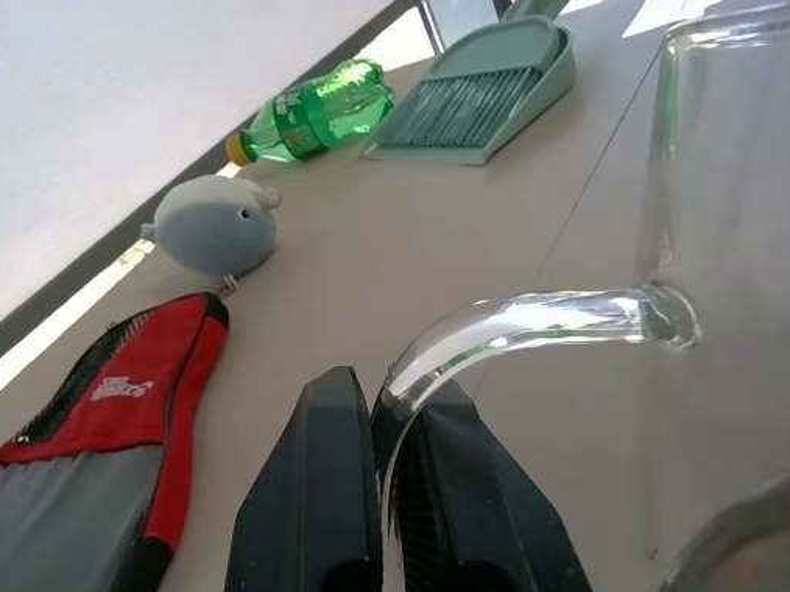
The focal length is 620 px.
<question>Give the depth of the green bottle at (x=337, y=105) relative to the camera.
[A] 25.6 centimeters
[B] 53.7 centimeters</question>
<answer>B</answer>
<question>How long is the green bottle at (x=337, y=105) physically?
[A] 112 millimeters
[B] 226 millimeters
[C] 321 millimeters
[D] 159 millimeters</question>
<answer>D</answer>
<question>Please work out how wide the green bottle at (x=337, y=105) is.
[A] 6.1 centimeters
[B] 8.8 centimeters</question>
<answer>A</answer>
